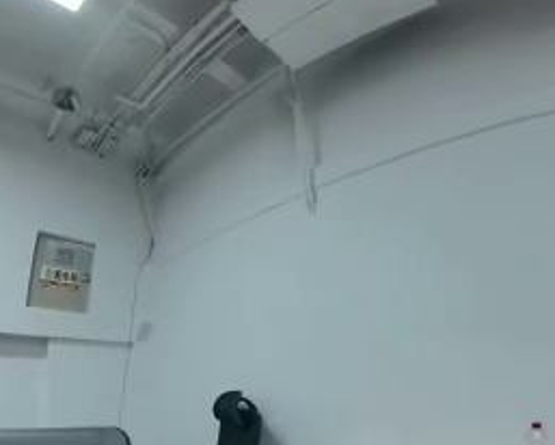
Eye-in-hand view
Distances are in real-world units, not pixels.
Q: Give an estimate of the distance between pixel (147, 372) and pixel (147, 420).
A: approx. 0.36 m
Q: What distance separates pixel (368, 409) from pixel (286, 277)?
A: approx. 0.77 m
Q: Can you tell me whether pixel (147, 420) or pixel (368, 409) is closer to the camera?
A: pixel (368, 409)
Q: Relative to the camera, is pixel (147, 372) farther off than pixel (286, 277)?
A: yes
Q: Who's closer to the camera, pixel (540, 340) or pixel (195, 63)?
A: pixel (540, 340)
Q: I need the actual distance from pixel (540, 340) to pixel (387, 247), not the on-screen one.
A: approx. 0.70 m
